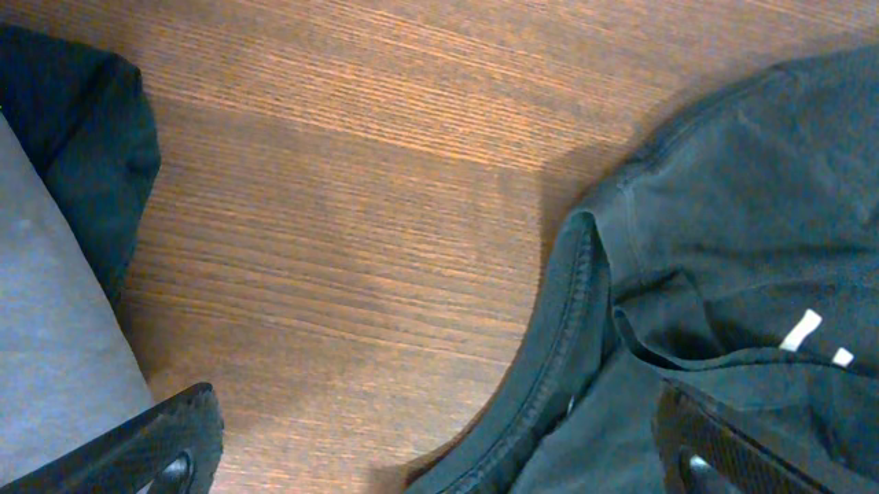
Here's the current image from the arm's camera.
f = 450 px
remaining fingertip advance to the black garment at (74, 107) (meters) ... 0.104
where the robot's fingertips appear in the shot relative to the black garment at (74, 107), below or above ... below
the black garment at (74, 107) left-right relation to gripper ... left
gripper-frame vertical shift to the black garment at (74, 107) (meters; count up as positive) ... 0.046
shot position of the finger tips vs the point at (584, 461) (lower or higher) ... higher
